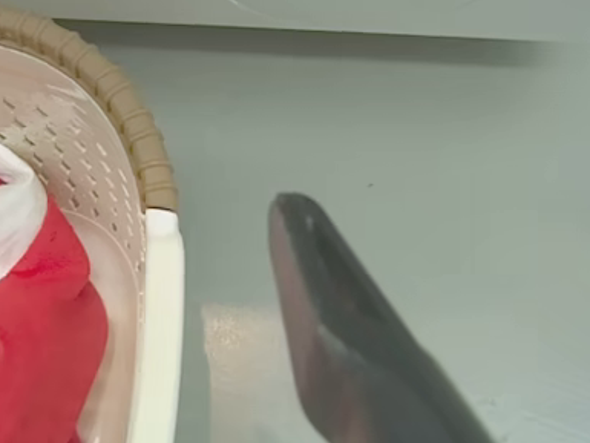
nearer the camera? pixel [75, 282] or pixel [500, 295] pixel [75, 282]
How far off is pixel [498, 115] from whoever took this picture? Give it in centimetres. about 35.3cm
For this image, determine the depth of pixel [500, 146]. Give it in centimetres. about 35.0cm
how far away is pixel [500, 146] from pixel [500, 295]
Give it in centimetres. about 6.5cm
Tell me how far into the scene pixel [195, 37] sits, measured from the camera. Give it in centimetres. about 35.4cm
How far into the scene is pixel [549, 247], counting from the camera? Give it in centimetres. about 33.9cm
